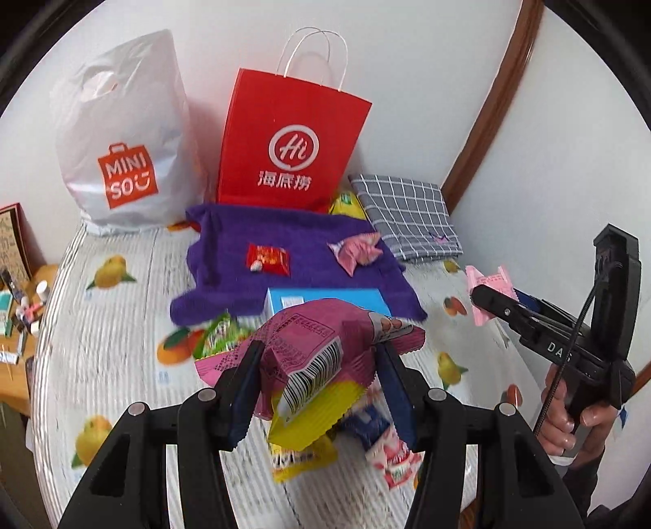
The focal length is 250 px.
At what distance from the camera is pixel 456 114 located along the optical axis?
52.2 centimetres

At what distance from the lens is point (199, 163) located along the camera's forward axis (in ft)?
1.139

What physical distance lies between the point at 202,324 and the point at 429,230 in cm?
57.7

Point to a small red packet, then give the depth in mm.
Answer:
[267,259], 359 mm

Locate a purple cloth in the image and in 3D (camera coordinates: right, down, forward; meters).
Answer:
[293, 261], at (-0.045, -0.036, 0.410)

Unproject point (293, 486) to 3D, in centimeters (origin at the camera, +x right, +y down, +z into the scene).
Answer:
(-2.8, 20.1, 18.7)

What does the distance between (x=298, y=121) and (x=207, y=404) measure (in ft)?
1.297

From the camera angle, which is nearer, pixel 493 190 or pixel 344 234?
pixel 344 234

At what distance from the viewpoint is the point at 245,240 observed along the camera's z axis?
406 mm

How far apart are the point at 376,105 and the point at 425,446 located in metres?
0.604

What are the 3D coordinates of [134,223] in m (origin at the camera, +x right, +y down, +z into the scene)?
(-0.311, -0.099, 0.325)

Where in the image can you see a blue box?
[352, 296]

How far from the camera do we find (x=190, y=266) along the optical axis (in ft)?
0.954

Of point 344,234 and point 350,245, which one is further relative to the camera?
point 344,234

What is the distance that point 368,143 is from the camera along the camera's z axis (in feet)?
1.732

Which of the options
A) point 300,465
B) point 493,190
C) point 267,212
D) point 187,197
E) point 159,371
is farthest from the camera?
point 493,190

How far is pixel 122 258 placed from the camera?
0.293m

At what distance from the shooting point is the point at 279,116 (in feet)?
1.042

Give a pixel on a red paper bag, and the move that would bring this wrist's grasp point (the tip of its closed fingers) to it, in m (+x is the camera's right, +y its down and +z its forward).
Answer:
(289, 151), offset (-0.052, -0.252, 0.240)

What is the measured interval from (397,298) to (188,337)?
30.5 cm

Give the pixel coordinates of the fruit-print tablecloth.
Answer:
(102, 326)

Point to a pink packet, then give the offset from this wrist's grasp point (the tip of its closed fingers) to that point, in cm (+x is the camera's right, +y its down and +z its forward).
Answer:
(358, 252), offset (6.2, -8.4, 28.0)

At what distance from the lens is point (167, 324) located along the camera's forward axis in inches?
10.32
